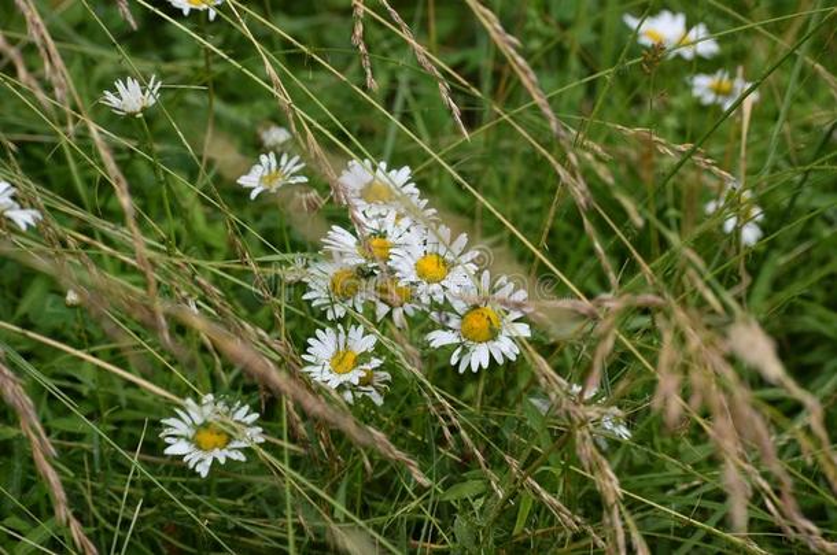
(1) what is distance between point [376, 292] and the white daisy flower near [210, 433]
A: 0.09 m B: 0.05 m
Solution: A
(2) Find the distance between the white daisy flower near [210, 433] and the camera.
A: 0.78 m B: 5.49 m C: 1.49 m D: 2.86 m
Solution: A
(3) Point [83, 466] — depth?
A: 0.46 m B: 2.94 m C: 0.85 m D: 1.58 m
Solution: C
